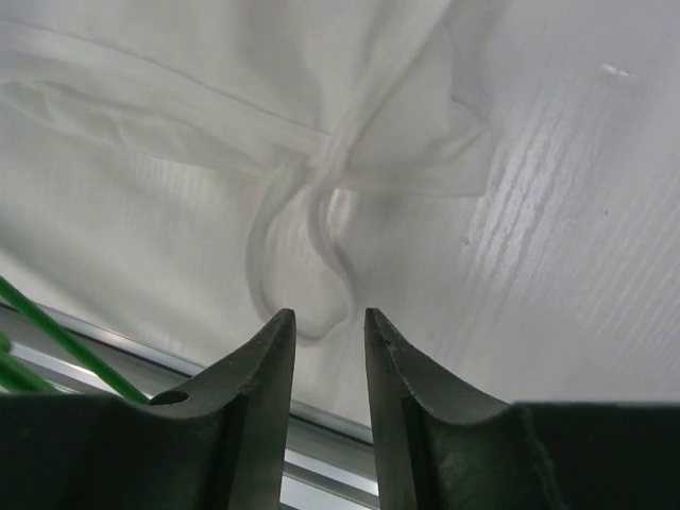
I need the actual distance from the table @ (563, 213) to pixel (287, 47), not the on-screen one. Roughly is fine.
12 cm
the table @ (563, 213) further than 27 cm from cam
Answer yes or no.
No
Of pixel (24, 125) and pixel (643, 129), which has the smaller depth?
Pixel (643, 129)
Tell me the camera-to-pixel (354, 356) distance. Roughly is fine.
19 cm
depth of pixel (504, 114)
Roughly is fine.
15 cm
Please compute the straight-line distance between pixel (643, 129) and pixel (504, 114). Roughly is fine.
5 cm
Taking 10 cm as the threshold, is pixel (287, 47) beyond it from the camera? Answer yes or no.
Yes
